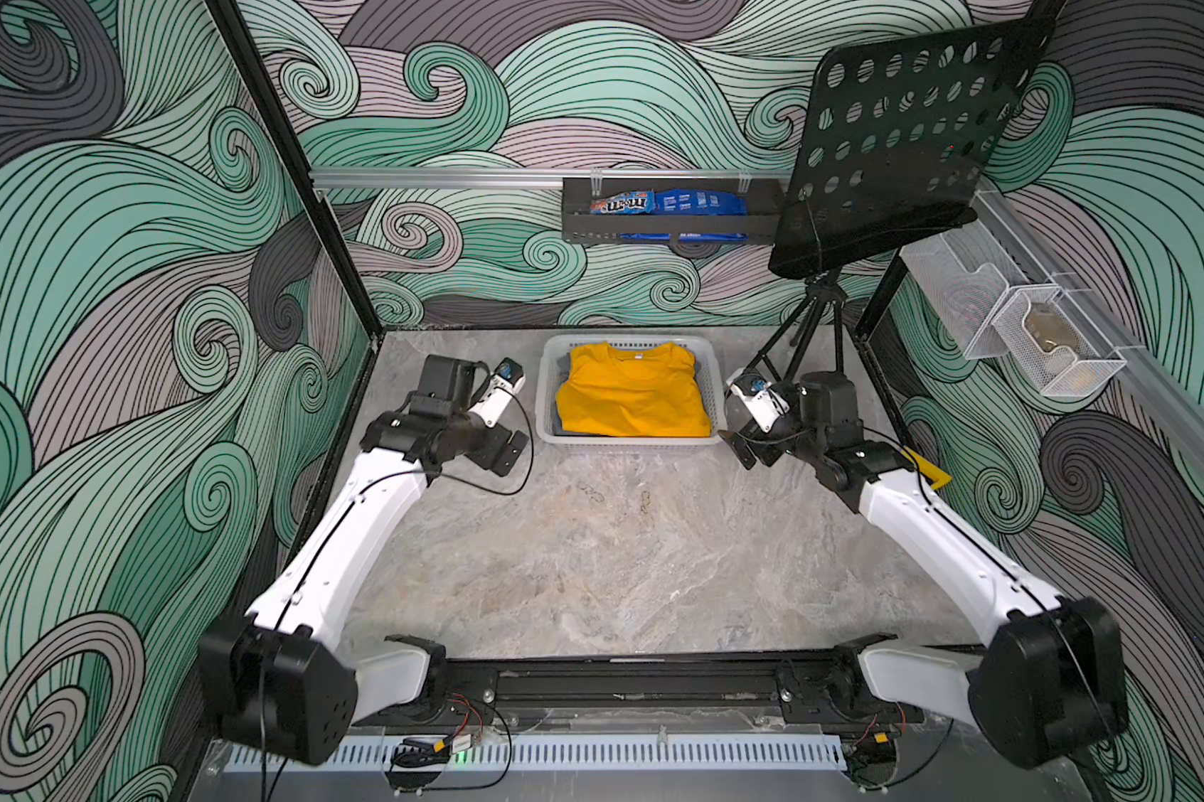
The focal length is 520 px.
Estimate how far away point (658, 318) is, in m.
1.259
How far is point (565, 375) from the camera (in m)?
1.064
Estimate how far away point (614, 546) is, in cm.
89.9
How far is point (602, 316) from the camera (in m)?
1.261
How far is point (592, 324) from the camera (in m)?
1.270
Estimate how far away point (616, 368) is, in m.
1.055
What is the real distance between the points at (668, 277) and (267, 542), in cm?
92.9
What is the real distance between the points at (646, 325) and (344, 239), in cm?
69.4
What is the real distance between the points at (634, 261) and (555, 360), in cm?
29.1
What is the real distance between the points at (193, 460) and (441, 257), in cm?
59.7
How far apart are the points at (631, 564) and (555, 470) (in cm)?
22.7
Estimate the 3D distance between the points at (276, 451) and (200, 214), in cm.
40.1
